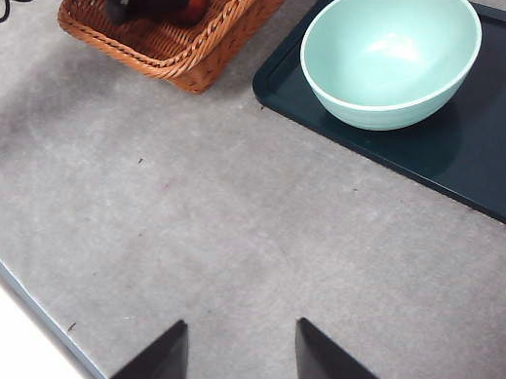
The teal bowl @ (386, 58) lies roughly 0.32m from the fingertips.
